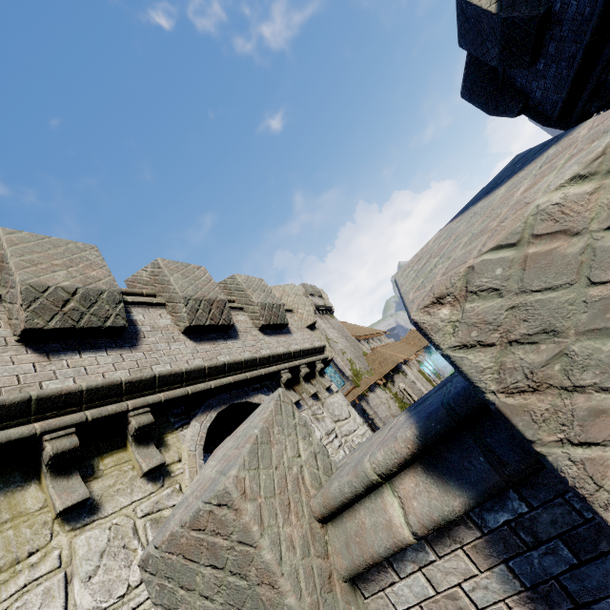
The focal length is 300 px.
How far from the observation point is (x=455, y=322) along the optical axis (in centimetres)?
145

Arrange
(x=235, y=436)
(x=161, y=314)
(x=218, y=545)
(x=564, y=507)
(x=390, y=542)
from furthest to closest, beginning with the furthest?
(x=161, y=314)
(x=235, y=436)
(x=218, y=545)
(x=390, y=542)
(x=564, y=507)

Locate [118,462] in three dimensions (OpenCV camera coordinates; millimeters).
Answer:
(-2563, 2170, 4195)

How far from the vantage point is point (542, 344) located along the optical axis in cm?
129

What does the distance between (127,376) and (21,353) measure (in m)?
1.27

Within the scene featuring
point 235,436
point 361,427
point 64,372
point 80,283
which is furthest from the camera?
point 361,427

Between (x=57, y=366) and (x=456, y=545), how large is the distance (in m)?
4.83

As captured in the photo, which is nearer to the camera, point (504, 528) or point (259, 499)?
point (504, 528)

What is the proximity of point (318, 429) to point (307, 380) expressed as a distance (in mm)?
1506

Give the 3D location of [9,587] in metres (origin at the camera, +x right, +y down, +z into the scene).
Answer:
(-2.75, 2.63, 2.84)

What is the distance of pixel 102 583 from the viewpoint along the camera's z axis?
326 centimetres

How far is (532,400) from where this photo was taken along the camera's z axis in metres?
1.30

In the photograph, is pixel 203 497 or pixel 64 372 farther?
pixel 64 372

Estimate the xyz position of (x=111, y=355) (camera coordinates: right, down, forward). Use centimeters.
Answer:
(-302, 79, 475)

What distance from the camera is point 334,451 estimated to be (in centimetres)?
759

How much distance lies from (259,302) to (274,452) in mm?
6217

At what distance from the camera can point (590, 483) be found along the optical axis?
3.92 ft

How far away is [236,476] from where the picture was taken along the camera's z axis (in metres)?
2.17

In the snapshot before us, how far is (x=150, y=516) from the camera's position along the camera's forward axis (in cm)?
399

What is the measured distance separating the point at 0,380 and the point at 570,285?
17.2 feet

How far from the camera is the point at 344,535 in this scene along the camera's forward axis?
2219 millimetres

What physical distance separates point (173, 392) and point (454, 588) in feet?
14.8

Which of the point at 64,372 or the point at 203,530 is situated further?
the point at 64,372
